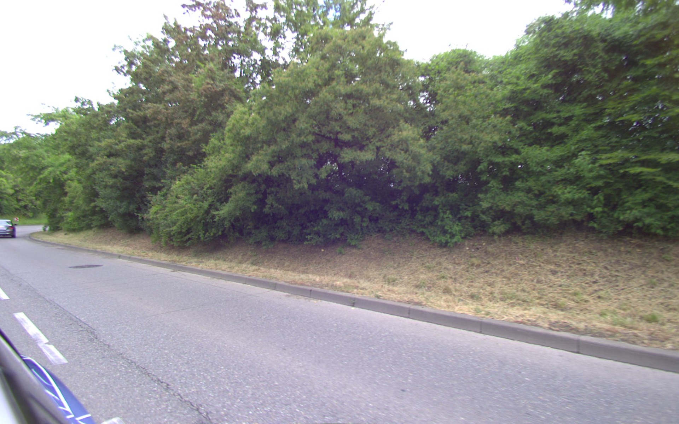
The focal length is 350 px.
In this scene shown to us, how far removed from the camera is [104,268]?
10582mm

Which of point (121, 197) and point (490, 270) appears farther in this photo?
point (121, 197)

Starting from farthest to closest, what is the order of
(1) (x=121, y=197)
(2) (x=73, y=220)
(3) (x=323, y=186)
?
1. (2) (x=73, y=220)
2. (1) (x=121, y=197)
3. (3) (x=323, y=186)

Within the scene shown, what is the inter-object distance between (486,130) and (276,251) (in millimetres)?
6447

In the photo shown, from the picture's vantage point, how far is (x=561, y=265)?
592 cm

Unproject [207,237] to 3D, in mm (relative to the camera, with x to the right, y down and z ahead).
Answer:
(-4724, 976, 13121)

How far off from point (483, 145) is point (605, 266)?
2.72 m

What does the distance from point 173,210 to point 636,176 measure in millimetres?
12503

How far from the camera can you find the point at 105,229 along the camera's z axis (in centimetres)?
2268

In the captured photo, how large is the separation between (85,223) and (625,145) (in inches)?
1122

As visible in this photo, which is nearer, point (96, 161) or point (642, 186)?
point (642, 186)

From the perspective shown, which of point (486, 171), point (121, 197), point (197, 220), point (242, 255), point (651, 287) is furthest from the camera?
point (121, 197)

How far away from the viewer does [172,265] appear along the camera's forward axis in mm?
10021

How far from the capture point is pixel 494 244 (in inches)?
274

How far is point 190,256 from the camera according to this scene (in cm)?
1231

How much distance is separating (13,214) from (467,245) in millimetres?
83480

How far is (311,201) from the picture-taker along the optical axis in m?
9.15

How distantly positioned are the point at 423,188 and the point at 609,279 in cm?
420

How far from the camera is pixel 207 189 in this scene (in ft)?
44.7

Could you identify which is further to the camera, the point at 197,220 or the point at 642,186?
the point at 197,220

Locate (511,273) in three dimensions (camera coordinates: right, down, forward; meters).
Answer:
(3.09, 1.06, 6.15)

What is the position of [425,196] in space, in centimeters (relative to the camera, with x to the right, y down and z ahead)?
(228, -36, 878)

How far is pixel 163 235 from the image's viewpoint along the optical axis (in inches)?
534
